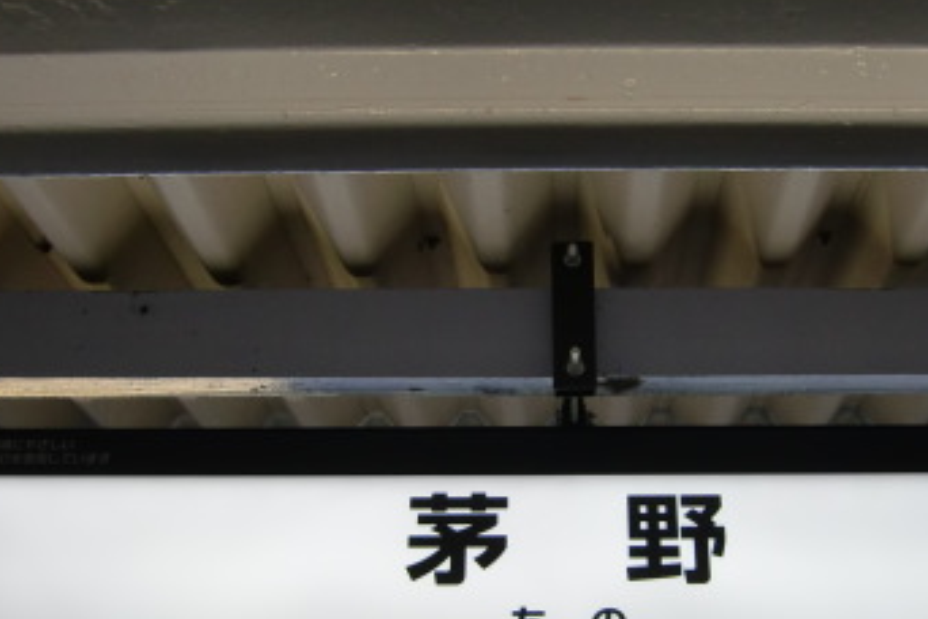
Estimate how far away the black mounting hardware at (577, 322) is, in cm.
198.1
